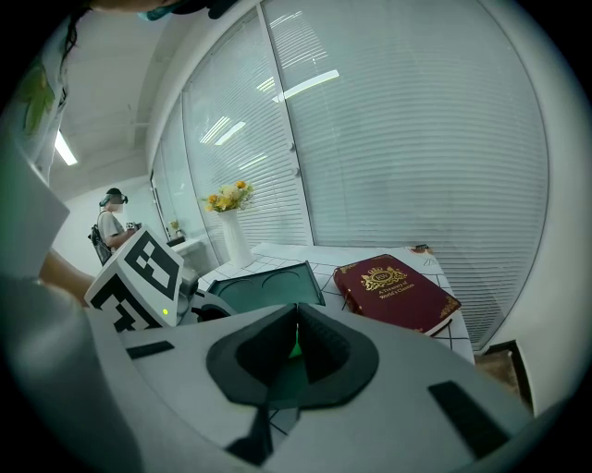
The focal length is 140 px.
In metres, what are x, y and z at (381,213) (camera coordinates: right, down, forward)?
(0.308, -0.076, 0.460)

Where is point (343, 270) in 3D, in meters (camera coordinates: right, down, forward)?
(0.111, 0.084, 0.316)

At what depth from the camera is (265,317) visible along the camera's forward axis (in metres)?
0.080

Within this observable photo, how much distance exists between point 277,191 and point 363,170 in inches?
14.88

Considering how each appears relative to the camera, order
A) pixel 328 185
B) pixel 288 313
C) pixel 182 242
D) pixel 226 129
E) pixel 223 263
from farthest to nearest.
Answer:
1. pixel 182 242
2. pixel 223 263
3. pixel 226 129
4. pixel 328 185
5. pixel 288 313

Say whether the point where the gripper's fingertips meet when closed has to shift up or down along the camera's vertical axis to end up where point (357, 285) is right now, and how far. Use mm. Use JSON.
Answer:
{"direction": "down", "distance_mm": 49}

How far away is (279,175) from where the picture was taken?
23.71 inches

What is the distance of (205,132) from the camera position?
774 mm

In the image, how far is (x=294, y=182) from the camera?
0.578 metres

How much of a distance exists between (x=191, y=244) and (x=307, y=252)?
149.0cm

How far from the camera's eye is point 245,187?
1.712 ft

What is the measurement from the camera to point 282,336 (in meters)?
0.084

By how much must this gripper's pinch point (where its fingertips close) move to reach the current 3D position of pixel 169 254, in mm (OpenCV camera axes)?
(-126, -32, 10)

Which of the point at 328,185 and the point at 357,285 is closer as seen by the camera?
the point at 357,285

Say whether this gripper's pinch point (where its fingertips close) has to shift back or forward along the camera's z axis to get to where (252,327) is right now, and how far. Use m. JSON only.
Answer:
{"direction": "back", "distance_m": 0.039}

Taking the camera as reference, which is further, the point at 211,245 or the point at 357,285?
the point at 211,245

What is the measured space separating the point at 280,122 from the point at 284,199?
0.348m

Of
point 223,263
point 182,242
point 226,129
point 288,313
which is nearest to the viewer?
point 288,313

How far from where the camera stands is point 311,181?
0.553 metres

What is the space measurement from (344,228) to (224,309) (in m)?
0.501

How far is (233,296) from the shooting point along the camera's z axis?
0.874ft

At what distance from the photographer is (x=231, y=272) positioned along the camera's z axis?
0.513m

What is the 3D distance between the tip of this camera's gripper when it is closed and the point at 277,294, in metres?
0.163

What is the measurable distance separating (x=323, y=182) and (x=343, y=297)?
42.7 centimetres

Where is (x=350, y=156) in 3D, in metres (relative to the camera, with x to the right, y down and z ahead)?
(0.192, -0.282, 0.448)

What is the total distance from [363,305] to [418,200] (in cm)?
41.8

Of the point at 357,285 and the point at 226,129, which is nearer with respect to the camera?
the point at 357,285
